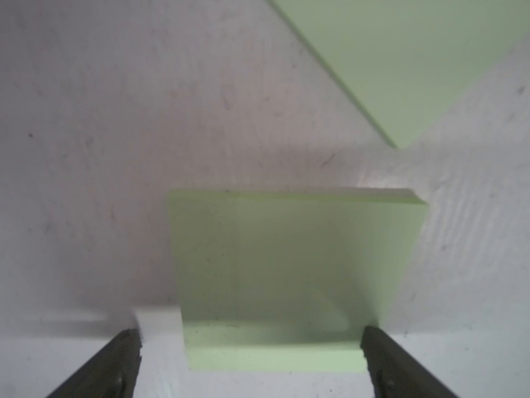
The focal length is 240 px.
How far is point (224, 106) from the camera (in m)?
0.063
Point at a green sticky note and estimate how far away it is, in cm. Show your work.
Pixel: (292, 265)
Edges: (177, 281), (400, 280)
Size in the image = sqrt((400 - 177)**2 + (281 - 280)**2) = 223 px
True size ~ 7.7 cm
Distance from the camera = focal length * true size / size in the image = 240 * 7.7 / 223 = 8.3 cm
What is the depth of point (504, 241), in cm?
7.7
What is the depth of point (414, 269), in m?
0.085
